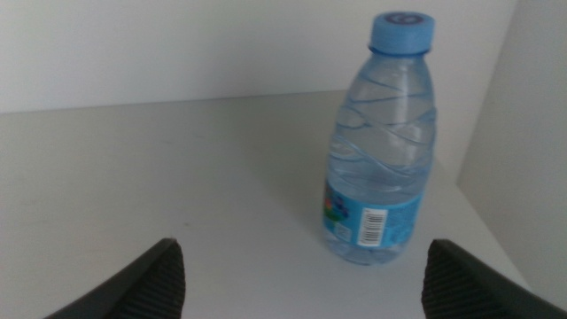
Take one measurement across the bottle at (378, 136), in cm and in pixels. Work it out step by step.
True size ≈ 5.8 cm
Edges: (334, 130), (433, 145)
Apparent size = √((433 - 334)² + (145 - 130)²) = 100 px
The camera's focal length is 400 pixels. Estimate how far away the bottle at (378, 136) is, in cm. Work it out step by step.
Distance from the camera = focal length × true size / apparent size = 400 × 5.8 / 100 = 23.2 cm
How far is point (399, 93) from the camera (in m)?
0.21
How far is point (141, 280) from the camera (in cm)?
8.9
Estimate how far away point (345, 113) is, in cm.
23.1
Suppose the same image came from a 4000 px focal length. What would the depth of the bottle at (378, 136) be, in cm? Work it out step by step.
Distance from the camera = focal length × true size / apparent size = 4000 × 5.8 / 100 = 232.0 cm
